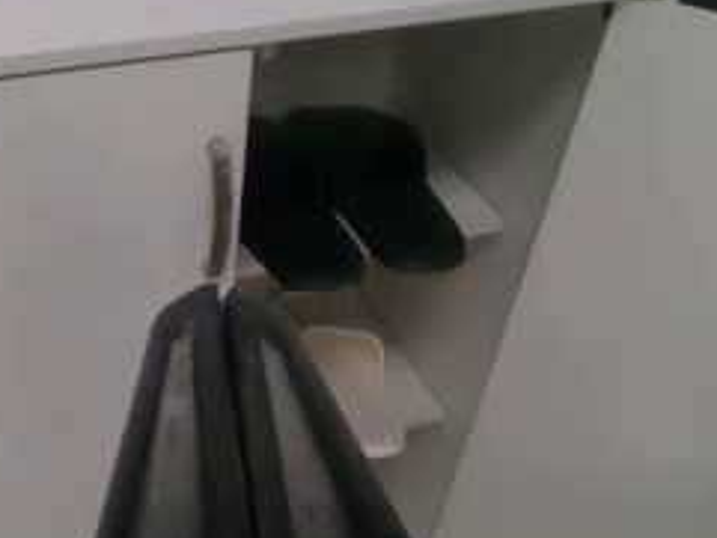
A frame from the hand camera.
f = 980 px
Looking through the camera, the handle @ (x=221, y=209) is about 21 in away.
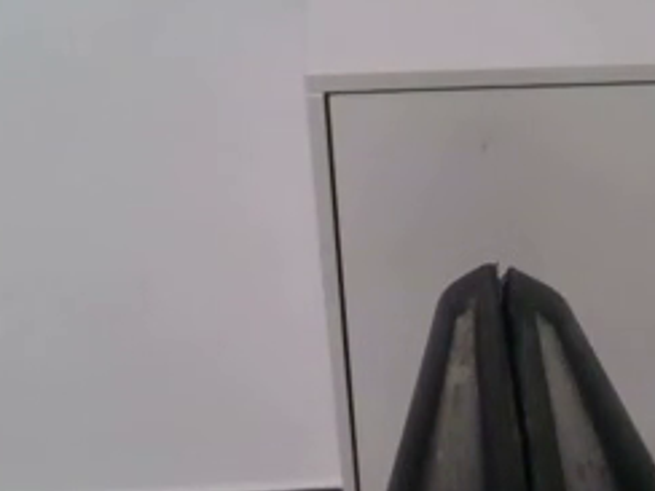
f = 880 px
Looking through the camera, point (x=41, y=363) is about 37 in away.
